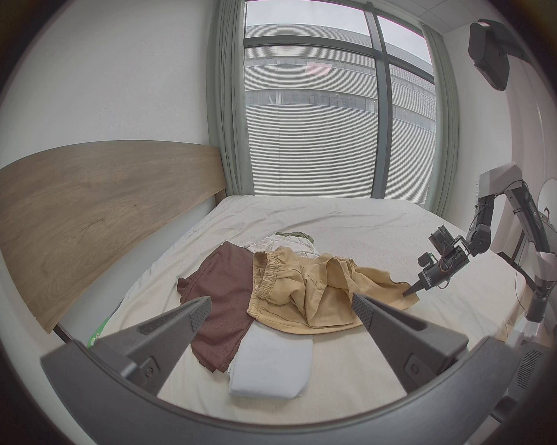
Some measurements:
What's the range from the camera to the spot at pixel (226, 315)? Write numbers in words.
Thirty centimetres.
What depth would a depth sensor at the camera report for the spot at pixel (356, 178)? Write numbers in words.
One hundred forty-six centimetres.
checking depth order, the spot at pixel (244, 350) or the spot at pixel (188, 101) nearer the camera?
The spot at pixel (244, 350).
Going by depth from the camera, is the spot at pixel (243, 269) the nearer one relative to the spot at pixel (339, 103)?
Yes.
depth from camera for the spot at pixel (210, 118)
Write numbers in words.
One hundred eleven centimetres.
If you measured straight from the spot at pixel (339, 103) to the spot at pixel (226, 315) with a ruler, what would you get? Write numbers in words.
One hundred seventy-nine centimetres.
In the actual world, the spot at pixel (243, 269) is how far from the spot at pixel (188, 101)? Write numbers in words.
One hundred seventeen centimetres.
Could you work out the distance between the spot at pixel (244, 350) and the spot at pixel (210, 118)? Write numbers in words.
One hundred fifty-six centimetres.
